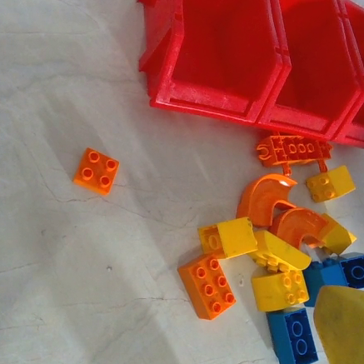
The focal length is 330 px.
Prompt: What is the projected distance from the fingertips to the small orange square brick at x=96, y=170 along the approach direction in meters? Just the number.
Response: 0.183

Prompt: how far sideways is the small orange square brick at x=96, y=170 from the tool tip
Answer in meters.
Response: 0.043 to the left

